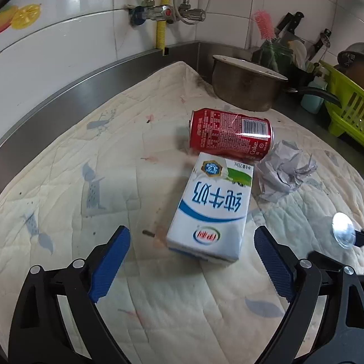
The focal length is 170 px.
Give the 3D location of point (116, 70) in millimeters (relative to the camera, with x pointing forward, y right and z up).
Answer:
(233, -113, 186)

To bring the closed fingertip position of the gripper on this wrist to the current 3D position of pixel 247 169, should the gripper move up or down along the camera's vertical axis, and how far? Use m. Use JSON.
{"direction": "up", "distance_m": 0.048}

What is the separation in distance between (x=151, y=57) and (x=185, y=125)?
0.171 m

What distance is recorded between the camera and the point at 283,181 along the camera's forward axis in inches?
7.16

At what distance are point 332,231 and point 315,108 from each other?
411 mm

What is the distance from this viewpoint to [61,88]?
180 mm

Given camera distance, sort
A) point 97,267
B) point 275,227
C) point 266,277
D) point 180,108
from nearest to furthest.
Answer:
point 97,267, point 266,277, point 275,227, point 180,108

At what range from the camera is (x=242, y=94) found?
316mm

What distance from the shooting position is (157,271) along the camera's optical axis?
156mm

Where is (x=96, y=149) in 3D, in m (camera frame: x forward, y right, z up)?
(0.250, -0.139, 0.051)

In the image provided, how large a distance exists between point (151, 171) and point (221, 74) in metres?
0.260

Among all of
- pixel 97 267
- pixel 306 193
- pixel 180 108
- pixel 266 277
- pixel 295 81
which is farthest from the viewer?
pixel 295 81

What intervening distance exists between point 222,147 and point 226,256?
0.132 meters

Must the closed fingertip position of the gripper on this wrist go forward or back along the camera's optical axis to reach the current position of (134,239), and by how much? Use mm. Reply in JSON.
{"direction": "forward", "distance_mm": 45}

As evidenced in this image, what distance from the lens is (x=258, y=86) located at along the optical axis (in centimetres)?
29.1

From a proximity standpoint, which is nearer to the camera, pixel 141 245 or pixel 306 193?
pixel 141 245

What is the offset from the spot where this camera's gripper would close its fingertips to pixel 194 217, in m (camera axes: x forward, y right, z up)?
(0.015, 0.003, 0.004)

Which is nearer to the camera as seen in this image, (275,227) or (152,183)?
(275,227)

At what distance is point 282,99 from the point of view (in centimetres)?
42.1

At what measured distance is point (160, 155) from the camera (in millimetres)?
250

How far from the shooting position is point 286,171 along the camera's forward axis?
0.185 metres

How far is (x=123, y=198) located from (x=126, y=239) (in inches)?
4.18

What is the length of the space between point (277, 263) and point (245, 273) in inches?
3.81

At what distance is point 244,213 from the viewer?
146 mm

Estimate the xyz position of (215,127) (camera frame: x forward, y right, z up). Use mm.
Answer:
(199, 40, 67)

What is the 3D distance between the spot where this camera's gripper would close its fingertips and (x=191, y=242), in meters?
0.014

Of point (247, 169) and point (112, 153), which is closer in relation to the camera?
point (247, 169)
